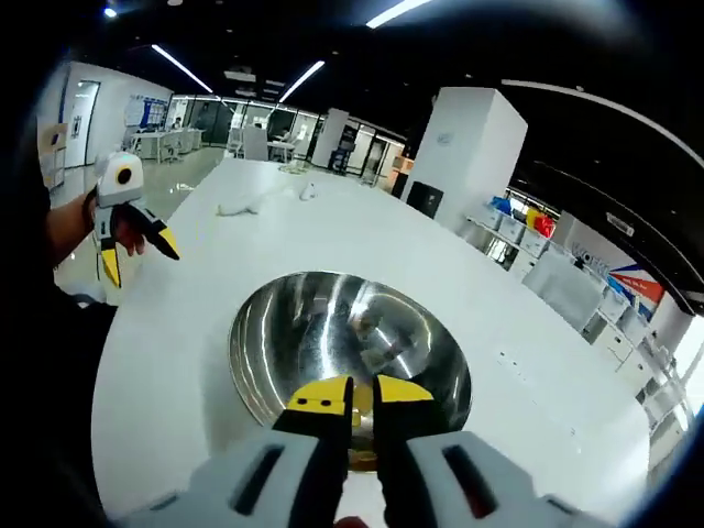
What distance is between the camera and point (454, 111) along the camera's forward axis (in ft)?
8.335

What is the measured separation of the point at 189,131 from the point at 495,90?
7199mm

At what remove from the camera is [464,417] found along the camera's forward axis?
5.21 inches

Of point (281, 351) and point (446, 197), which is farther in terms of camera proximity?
point (446, 197)

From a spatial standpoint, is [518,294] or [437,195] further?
[437,195]

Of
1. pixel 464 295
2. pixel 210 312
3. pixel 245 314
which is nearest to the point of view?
pixel 245 314

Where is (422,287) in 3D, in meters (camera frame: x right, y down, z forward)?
(0.132, 0.050, 0.500)

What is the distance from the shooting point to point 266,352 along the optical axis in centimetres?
17.4

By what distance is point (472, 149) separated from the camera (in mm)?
2399

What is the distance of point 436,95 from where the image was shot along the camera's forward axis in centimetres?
309.8

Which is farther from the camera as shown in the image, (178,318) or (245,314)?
(178,318)

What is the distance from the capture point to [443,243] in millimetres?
906

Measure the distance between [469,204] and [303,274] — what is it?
118.56 inches

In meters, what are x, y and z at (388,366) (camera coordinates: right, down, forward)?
(0.024, 0.096, 0.203)

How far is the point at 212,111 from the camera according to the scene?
458.8 centimetres

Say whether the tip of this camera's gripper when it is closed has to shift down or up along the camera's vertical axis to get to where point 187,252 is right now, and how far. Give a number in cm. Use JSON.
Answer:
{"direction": "up", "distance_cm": 7.8}

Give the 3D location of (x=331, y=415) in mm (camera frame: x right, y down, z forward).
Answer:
(-11, 52, 68)

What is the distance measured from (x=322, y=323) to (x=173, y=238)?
228mm

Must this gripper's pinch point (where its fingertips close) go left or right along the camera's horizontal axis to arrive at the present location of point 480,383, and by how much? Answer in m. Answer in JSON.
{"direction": "right", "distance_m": 0.164}

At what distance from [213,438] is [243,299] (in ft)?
0.653

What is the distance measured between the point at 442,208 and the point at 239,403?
9.947ft

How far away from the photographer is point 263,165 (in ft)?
4.332

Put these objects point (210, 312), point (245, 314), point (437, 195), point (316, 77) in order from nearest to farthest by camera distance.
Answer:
1. point (245, 314)
2. point (210, 312)
3. point (437, 195)
4. point (316, 77)

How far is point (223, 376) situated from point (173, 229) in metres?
0.373

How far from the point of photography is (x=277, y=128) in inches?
224.42

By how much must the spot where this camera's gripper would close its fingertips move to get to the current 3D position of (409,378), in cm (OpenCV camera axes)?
(3.0, 4.7, 6.0)

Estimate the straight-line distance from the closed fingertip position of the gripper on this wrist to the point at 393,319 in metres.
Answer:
0.103
